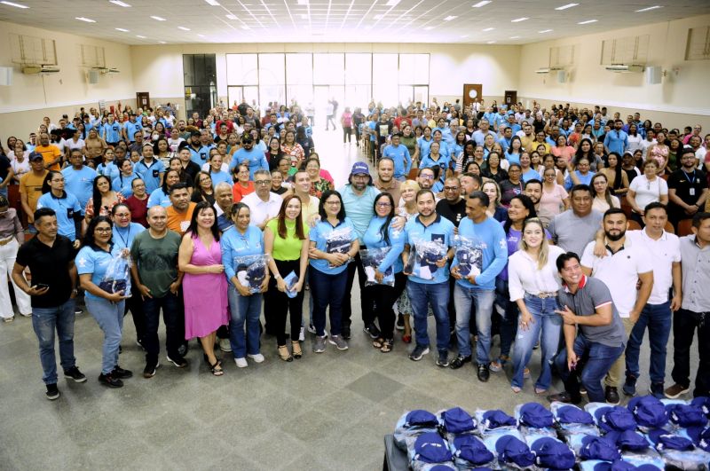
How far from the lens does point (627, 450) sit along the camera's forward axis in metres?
2.85

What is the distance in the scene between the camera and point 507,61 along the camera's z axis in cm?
2888

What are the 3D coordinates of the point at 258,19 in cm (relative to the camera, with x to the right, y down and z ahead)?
(-321, -719, 1702)

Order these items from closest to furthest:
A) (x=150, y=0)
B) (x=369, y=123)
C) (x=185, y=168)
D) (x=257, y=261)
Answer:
(x=257, y=261) < (x=185, y=168) < (x=150, y=0) < (x=369, y=123)

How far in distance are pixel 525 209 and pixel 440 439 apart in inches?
93.5

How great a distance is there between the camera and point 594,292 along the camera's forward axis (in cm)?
374

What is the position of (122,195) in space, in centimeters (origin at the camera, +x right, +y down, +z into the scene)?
(-310, -53, 681)

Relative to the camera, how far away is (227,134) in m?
11.6

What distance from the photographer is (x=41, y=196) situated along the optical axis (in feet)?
20.9

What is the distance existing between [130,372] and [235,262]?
1.45 m

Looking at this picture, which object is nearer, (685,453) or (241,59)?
(685,453)

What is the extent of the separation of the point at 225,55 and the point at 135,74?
504 cm

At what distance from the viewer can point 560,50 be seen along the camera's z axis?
24.2 meters

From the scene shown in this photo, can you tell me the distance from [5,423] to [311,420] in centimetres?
239

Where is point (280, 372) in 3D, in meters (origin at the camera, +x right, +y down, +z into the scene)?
(-0.70, 1.28, 4.78)

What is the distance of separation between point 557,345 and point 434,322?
1.78 metres

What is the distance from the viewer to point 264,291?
184 inches

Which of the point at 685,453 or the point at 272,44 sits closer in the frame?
the point at 685,453

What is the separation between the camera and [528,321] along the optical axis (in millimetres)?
4145

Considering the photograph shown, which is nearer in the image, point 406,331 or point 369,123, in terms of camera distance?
point 406,331

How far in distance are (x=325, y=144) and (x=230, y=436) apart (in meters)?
19.1

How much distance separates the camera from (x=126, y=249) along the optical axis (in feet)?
14.3

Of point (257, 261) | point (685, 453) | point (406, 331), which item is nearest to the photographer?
point (685, 453)
